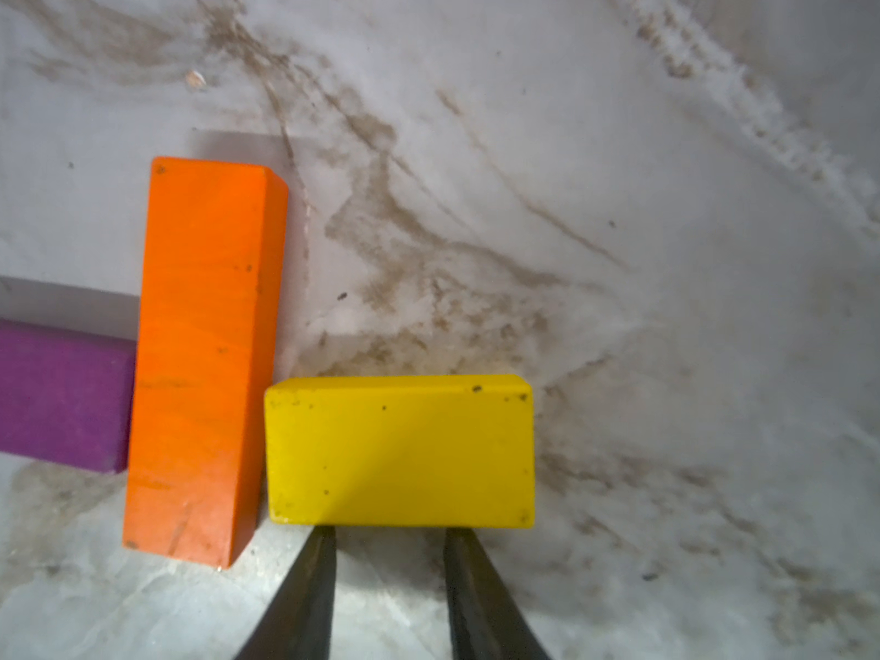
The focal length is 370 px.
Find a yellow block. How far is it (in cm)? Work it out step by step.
Location: (408, 450)
Edge pixels: (266, 454), (533, 451)
Span in pixels = √((533 − 266)² + (454 − 451)²) = 267 px
Physical span ≈ 6.0 cm
Depth = focal length × physical span ÷ span in pixels = 370 × 6.0 ÷ 267 = 8.3 cm
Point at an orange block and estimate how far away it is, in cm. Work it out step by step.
Location: (218, 204)
Edge pixels: (188, 559), (221, 163)
Span in pixels = √((221 − 188)² + (559 − 163)²) = 397 px
Physical span ≈ 8.7 cm
Depth = focal length × physical span ÷ span in pixels = 370 × 8.7 ÷ 397 = 8.1 cm
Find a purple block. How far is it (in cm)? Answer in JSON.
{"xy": [16, 388], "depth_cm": 9.1}
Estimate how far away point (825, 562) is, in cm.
9.0
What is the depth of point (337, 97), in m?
0.095
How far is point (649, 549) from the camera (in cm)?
9.3
